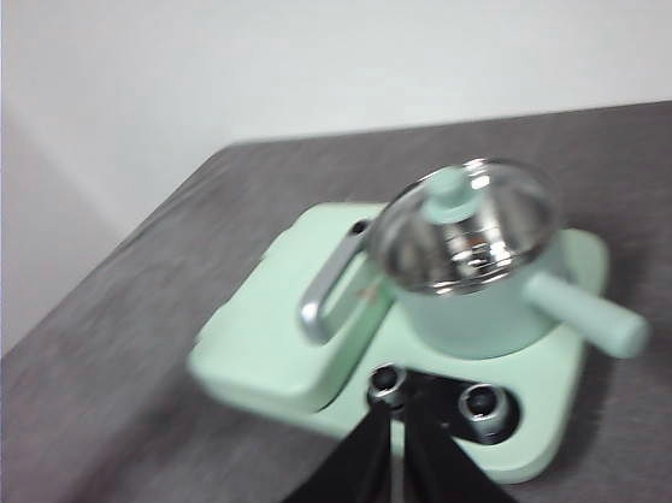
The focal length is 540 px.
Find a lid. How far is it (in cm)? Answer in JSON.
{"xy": [477, 219], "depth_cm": 43.3}
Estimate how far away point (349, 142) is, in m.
0.932
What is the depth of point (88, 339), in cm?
76.9
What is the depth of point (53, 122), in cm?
131.4
